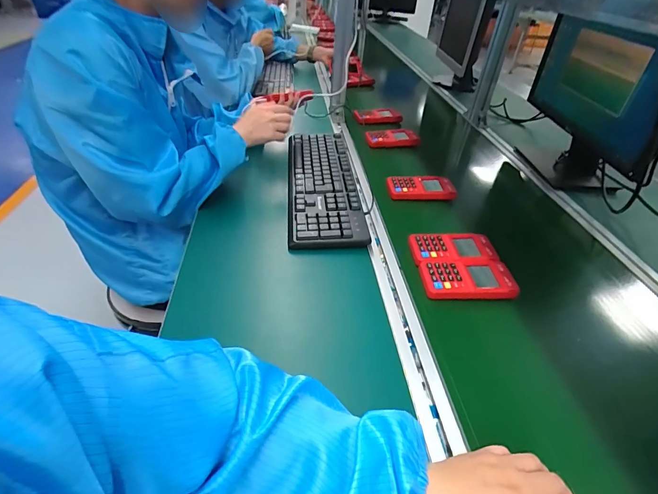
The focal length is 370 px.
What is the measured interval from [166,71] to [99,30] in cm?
19.5

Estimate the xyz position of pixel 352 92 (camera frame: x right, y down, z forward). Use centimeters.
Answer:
(8.9, -57.0, 134.7)

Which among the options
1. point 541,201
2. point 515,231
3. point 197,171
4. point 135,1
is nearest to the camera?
point 197,171

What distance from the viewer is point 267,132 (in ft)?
2.40

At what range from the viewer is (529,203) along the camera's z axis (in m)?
1.02

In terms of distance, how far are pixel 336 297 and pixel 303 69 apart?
1337 mm

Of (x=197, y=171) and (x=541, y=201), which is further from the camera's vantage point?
(x=541, y=201)

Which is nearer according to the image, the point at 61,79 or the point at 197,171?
the point at 61,79

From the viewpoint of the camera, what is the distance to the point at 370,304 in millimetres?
585

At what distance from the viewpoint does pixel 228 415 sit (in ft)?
0.96

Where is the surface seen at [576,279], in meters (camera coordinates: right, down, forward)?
(0.596, 0.077, 0.883)

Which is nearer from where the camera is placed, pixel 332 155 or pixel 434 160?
pixel 332 155

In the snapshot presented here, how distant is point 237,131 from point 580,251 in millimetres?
832

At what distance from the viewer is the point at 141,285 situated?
0.77 m

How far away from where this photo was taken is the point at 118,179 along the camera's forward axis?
59.4 centimetres

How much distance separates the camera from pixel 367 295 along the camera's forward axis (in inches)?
23.32

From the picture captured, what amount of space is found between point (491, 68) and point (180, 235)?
993 mm

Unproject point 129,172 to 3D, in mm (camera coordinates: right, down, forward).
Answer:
(-321, -121, 590)

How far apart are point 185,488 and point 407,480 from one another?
0.16 metres

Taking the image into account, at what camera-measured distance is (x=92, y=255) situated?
76.0 cm

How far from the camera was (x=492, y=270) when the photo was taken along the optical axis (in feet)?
1.87

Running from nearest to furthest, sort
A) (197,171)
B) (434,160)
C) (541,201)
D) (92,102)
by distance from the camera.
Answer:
(92,102) → (197,171) → (541,201) → (434,160)

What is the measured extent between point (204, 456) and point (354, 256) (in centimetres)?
39.1
